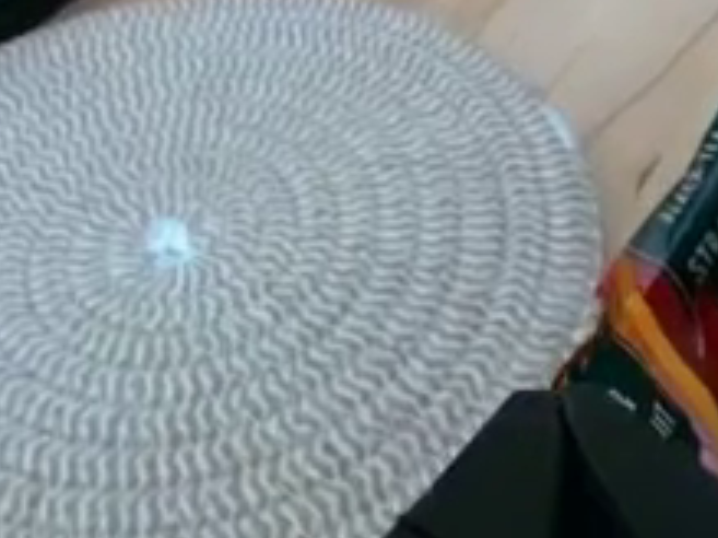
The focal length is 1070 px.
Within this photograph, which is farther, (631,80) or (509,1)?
(509,1)

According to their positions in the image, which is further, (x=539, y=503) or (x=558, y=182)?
(x=558, y=182)

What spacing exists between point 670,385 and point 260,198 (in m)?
0.137

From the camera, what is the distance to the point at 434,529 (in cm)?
7.4

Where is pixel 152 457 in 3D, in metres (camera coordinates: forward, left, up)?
(0.210, 0.039, -0.036)

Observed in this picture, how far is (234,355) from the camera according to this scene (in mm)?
223

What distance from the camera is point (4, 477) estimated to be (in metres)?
0.210

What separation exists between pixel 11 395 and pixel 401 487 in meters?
0.083

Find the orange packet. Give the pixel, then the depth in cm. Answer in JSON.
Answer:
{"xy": [667, 385], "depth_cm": 13.6}

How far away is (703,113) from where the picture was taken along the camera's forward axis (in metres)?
0.268

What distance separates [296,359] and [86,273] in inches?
2.16

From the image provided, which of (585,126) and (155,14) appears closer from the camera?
(585,126)

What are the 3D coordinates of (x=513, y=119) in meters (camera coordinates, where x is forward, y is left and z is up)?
(0.259, -0.038, 0.037)

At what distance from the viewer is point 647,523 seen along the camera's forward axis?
7.4cm

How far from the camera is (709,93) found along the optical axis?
0.896 feet

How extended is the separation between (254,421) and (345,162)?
74 millimetres

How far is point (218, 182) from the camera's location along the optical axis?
10.16 inches

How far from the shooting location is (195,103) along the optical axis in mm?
279
